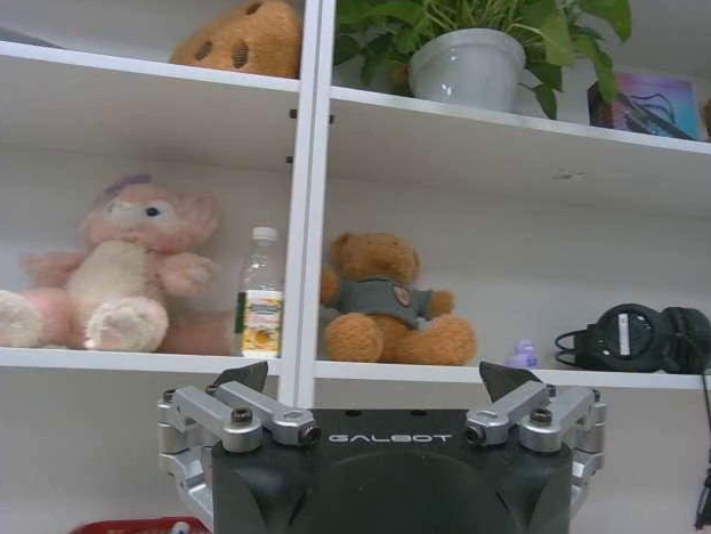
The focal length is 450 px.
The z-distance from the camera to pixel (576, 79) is nine hundred twelve millimetres.
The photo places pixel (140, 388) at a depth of six hundred sixty-nine millimetres.
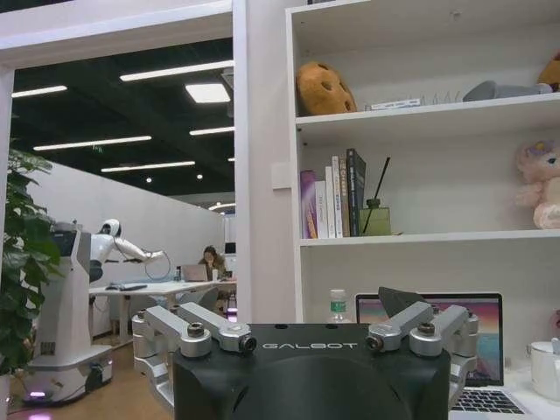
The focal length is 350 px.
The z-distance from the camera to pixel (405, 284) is one thousand ninety-seven millimetres.
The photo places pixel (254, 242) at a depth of one thousand two hundred eighteen millimetres.
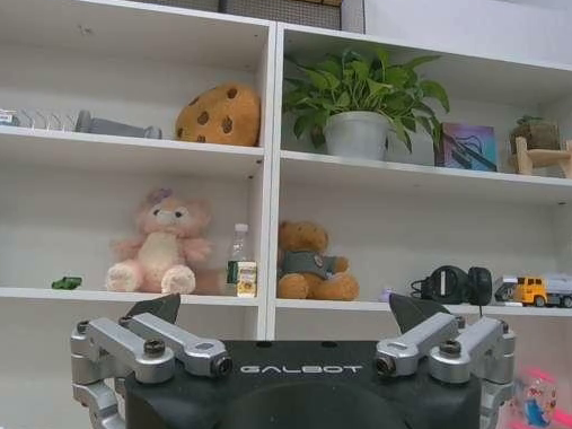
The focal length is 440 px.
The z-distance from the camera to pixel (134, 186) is one thousand one hundred eighty-seven millimetres.
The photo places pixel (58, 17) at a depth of one thousand sixty-three millimetres.
